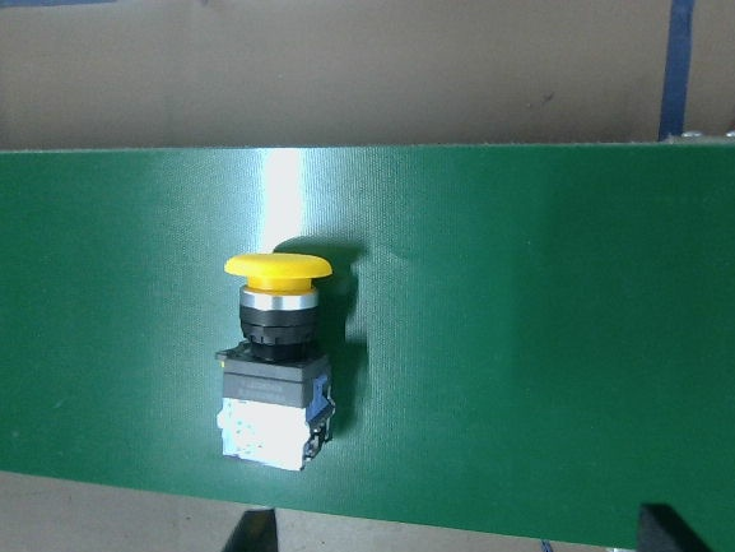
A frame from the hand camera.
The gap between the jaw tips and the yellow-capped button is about 106 mm.
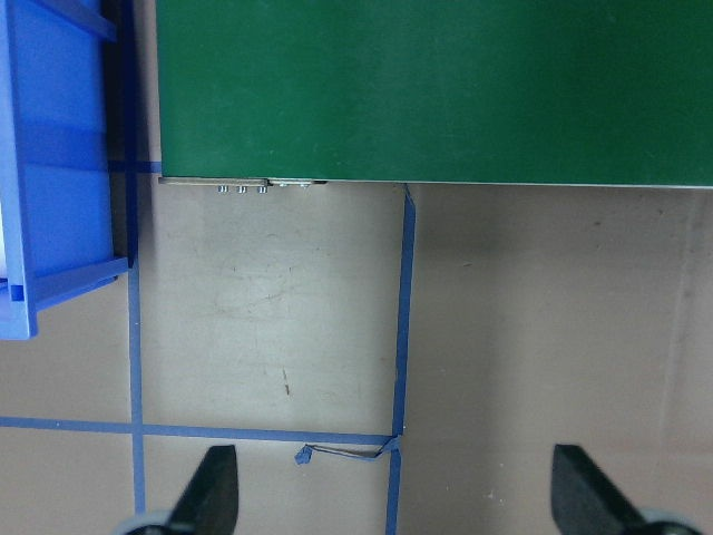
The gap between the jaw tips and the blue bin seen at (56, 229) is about 314 mm.
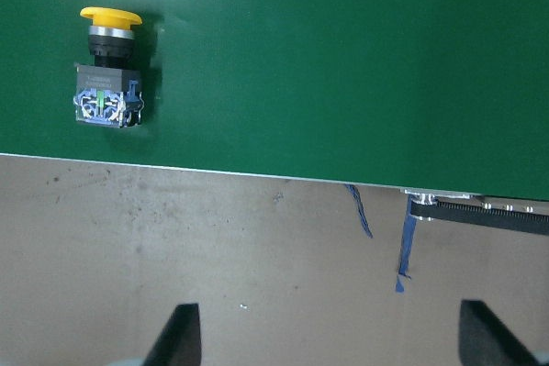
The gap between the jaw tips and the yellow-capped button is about 238 mm.
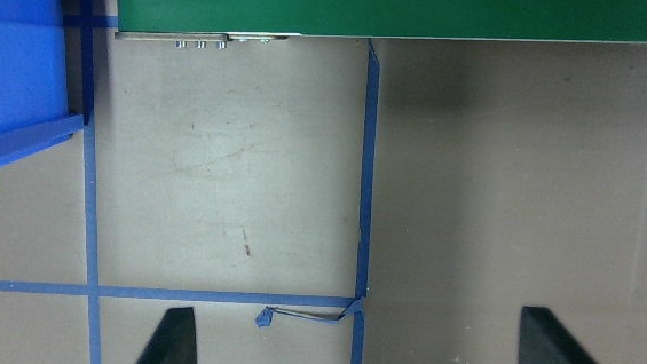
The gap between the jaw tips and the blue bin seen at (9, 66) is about 317 mm.
